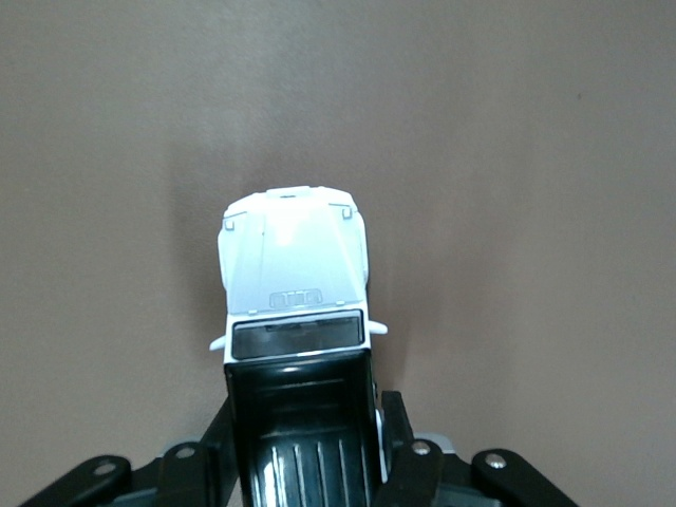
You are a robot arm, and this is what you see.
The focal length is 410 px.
Looking through the camera, the surface at (352, 335) is about 130 mm away.
Looking through the camera, the tiny white jeep toy located at (296, 278) is about 134 mm away.
Looking through the camera, the surface at (480, 25) is about 163 mm away.
Looking through the camera, the surface at (451, 368) is about 175 mm away.
